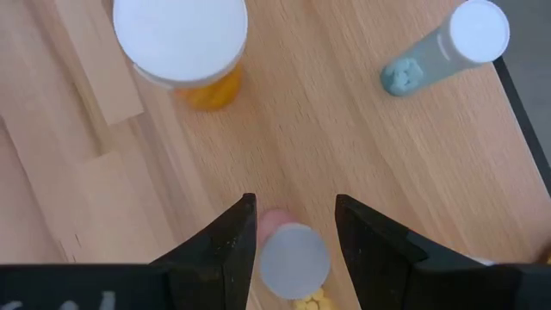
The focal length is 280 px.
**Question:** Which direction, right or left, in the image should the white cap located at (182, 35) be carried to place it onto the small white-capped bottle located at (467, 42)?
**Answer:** right

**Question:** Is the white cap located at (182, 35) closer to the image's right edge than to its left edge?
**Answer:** no

